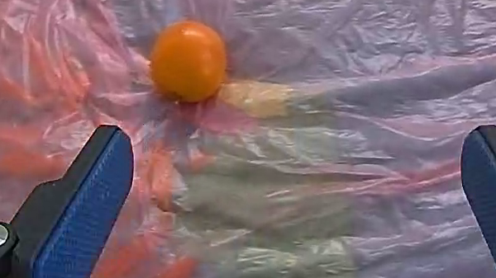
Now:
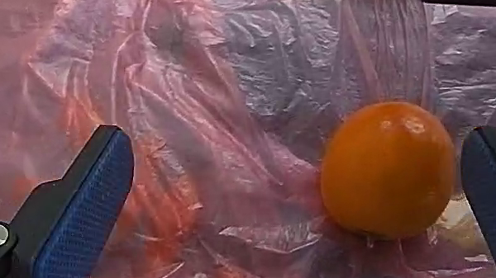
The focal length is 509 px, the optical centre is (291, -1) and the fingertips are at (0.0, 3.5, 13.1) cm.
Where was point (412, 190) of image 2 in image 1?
[190, 68]
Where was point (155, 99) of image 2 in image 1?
[69, 31]
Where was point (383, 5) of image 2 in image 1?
out of view
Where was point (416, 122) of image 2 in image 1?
[193, 31]
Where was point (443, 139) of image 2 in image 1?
[214, 41]
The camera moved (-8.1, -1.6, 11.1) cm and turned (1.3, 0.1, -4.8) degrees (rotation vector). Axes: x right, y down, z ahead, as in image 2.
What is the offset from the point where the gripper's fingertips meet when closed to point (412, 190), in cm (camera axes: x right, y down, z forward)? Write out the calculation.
Same point in image 1: (190, 68)
Lens distortion: significant, but it mostly cancels in the depth
Corrected for the turn = (190, 68) rotated by (-1.3, -0.1, 4.8) degrees = (183, 71)
Parallax in x = 183 − 412 = -229 px
Pixels from centre = 183 − 291 = -108 px
Depth = (focal length × move right − pixels from centre × move ahead) ÷ parallax = (509 × (-8.1) − (-108) × 11.1) ÷ (-229) = (-4122.9 − (-1198.8)) ÷ (-229) = -2924.1 ÷ (-229) = 12.8 cm
Right of the camera ≈ 3.3 cm
Down from the camera ≈ 5.2 cm
Offset = (right, down, depth) − fingertips = (3.3, 5.2, 12.8) − (0.0, 3.5, 13.1) = (3.3, 1.7, -0.3) cm
Between the fingers? maybe
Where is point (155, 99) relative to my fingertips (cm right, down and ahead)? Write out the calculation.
Same point in image 1: (69, 31)
Lens distortion: too large to triangulate
Estimated depth ≈ 14.5 cm
Right of the camera ≈ -4.1 cm
Down from the camera ≈ 3.0 cm
Offset = (right, down, depth) − fingertips = (-4.1, 3.0, 14.5) − (0.0, 3.5, 13.1) = (-4.1, -0.5, 1.4) cm
Between the fingers? no
